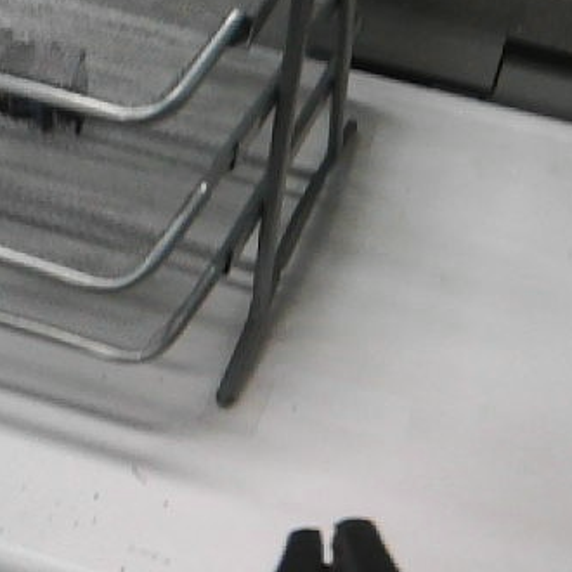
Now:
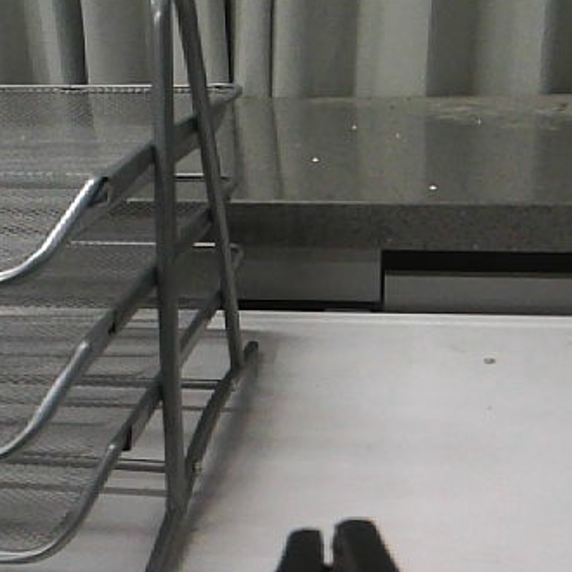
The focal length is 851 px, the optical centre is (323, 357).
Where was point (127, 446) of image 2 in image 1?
[226, 269]
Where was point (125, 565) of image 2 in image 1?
[207, 360]
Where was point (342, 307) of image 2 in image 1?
[450, 89]
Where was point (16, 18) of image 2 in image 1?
out of view
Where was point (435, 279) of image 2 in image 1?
[556, 81]
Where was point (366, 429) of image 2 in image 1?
[446, 252]
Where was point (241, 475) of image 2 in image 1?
[320, 283]
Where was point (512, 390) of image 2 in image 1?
out of view
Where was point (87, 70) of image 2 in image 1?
out of view
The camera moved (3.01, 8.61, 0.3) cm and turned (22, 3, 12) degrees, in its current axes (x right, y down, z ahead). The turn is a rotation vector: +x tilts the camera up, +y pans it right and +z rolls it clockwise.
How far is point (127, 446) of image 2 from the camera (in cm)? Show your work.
In image 1: (226, 269)
Lens distortion: small
Corrected for the turn = (226, 269) rotated by (-22, -3, -12) degrees = (194, 629)
Disparity in y = 629 - 446 = 183 px
Pixels from centre = 629 - 357 = 272 px
Depth = (focal length · move down - pixels from centre · move ahead) / disparity = (851 · 8.61 - 272 · 0.3) / 183 = (7327.11 - 81.6) / 183 = 7245.51 / 183 = 39.6 cm
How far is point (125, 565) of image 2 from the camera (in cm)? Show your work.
In image 1: (207, 360)
Lens distortion: small
Corrected for the turn = (207, 360) rotated by (-22, -3, -12) degrees = (189, 736)
Disparity in y = 736 - 565 = 171 px
Pixels from centre = 736 - 357 = 379 px
Depth = (focal length · move down - pixels from centre · move ahead) / disparity = (851 · 8.61 - 379 · 0.3) / 171 = (7327.11 - 113.7) / 171 = 7213.41 / 171 = 42.2 cm
